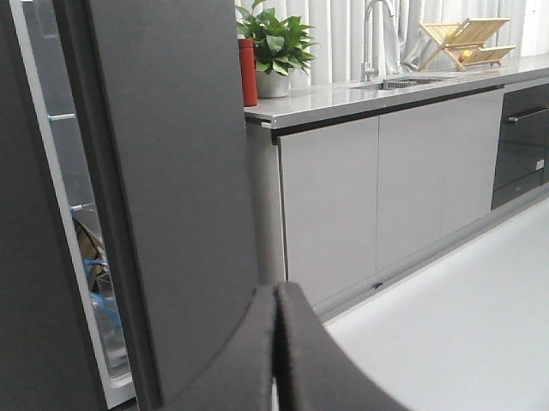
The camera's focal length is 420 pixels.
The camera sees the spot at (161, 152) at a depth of 76 centimeters.
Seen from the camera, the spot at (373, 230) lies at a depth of 164 centimeters.
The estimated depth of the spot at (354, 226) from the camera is 155 centimeters.
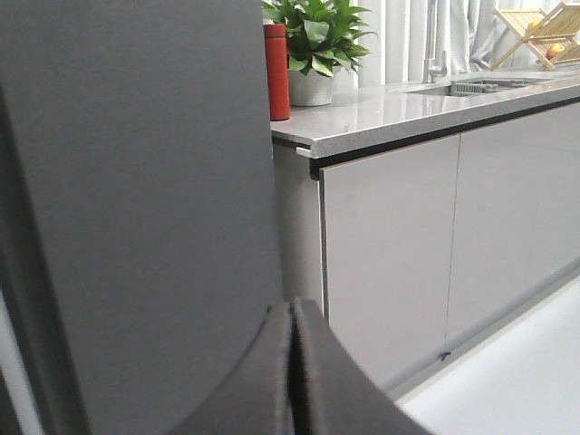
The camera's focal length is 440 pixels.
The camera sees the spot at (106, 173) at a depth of 63 centimeters.
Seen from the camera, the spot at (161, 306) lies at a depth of 73 centimeters.
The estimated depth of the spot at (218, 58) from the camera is 70 centimeters.
